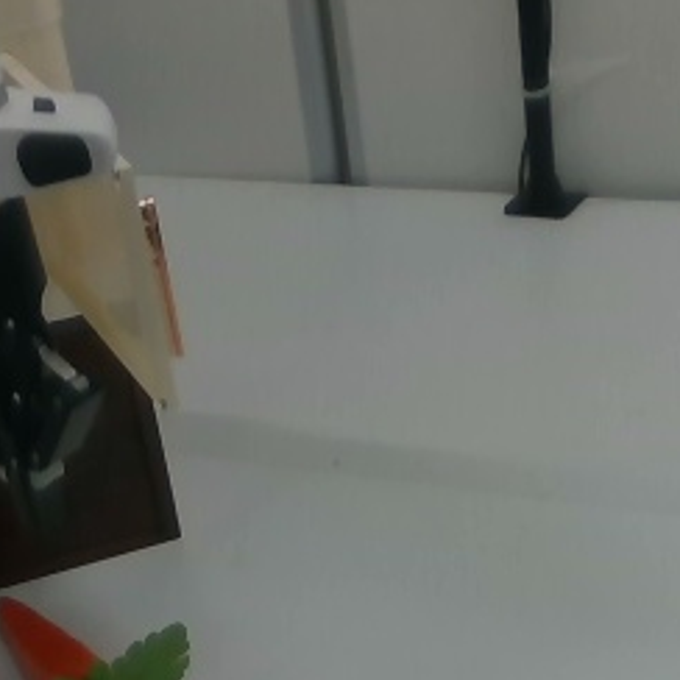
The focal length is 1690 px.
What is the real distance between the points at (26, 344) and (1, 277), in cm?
3.5
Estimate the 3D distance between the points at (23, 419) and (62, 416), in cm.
4.2
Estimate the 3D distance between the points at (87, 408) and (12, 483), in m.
0.074
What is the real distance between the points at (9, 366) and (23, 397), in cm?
1.7
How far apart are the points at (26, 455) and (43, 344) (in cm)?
6.4
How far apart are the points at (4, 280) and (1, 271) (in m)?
0.004
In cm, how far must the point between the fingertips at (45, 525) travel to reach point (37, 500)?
2.3
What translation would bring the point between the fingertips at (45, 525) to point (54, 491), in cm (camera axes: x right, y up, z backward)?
0.8, 1.7, 2.1
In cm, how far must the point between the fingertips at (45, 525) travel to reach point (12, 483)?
3.3
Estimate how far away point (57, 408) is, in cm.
81.7
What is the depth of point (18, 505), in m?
0.883
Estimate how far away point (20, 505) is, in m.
0.883
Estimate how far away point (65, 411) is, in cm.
81.4
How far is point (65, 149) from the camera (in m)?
0.770
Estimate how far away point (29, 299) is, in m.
0.809
